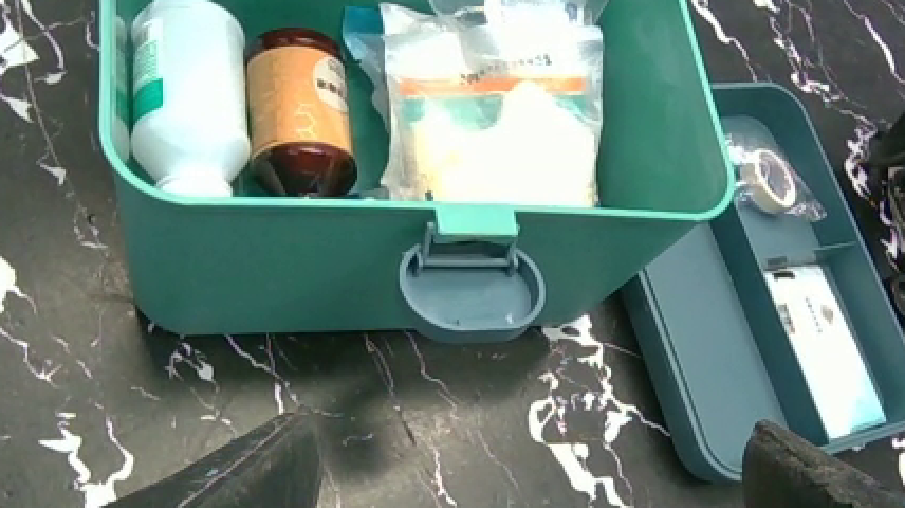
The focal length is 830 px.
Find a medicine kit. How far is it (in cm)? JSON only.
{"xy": [301, 269], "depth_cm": 28.8}
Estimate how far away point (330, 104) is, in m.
0.351
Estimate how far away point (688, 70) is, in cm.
33.3
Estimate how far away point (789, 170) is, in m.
0.486
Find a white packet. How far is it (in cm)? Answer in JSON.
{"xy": [817, 331], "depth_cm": 46.1}
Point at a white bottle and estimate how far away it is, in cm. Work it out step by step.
Pixel: (189, 83)
Opposite edges: (134, 96), (244, 96)
Size in pixels = 244 − 134 = 110 px
Actual size ≈ 4.2 cm
Depth = focal length × actual size ÷ size in pixels = 830 × 4.2 ÷ 110 = 31.7 cm
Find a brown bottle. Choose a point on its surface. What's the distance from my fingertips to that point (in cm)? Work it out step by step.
Where the fingertips would meet: at (526, 439), depth ≈ 14.9 cm
Brown bottle: at (301, 106), depth ≈ 34.4 cm
Forward = object depth − fingertip depth = 34.4 − 14.9 = 19.5 cm
Right of the fingertips ≈ -9.6 cm
Down from the fingertips ≈ -11.3 cm
Total distance = √(forward² + right² + down²) = √(19.5² + (-9.6)² + (-11.3)²) = 24.5 cm
